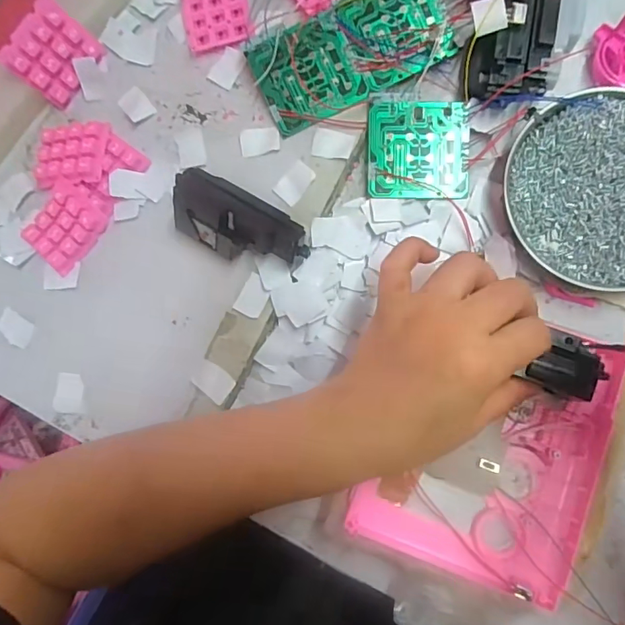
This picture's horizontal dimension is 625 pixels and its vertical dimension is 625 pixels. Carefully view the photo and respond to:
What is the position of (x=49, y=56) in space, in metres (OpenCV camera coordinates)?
(-0.194, -0.189, 0.375)

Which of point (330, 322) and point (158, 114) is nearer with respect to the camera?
point (330, 322)

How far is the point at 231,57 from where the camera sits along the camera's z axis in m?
0.377

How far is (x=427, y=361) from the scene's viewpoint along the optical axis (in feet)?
0.767

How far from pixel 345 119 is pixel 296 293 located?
0.436ft

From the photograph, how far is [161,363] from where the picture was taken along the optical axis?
14.19 inches

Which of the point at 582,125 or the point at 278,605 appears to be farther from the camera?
the point at 278,605

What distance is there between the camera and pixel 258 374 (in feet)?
1.180

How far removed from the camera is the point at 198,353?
0.354 meters

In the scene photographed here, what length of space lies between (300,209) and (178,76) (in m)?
0.146

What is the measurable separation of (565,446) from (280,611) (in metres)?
0.250

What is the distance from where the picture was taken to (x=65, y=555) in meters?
0.258

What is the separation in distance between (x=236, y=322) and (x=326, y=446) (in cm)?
13.8

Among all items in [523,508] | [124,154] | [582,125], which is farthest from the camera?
[124,154]

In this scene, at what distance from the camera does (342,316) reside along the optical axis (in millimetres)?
344

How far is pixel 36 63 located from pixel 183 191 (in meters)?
0.157

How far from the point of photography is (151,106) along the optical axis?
0.387 m

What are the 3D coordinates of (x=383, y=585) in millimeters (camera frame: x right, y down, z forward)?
(49, 188, 328)

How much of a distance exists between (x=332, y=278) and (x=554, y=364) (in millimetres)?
156

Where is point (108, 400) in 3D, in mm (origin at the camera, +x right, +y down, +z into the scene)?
(-151, 65, 366)

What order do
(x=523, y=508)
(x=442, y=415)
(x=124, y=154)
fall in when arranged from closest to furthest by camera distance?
(x=442, y=415)
(x=523, y=508)
(x=124, y=154)

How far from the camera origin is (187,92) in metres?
0.383
